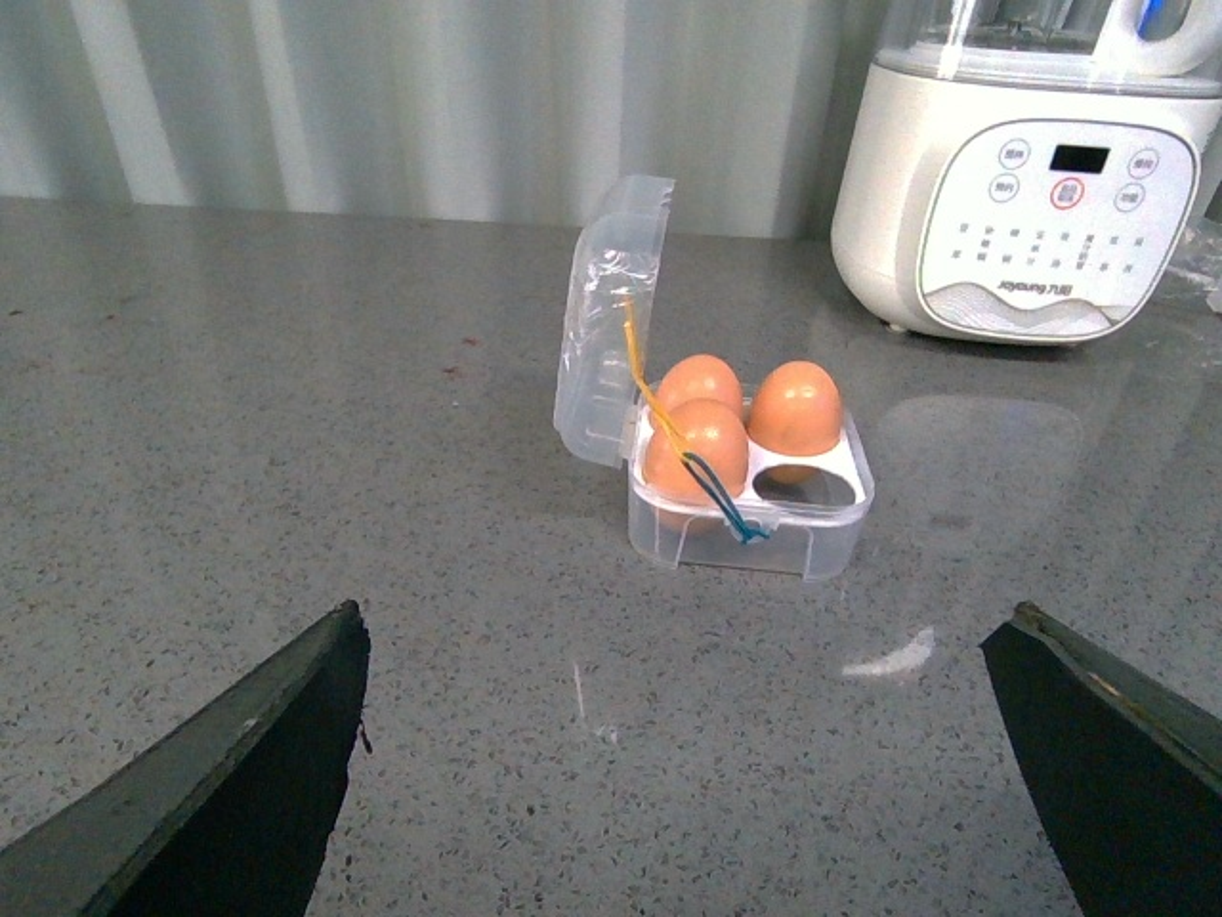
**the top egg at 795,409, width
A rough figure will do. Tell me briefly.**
In reality, the top egg at 795,409 is 4 cm wide.

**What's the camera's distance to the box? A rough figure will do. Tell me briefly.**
The box sits 29 cm from the camera.

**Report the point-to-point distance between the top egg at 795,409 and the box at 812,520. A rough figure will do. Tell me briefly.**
Between the top egg at 795,409 and the box at 812,520, the distance is 6 cm.

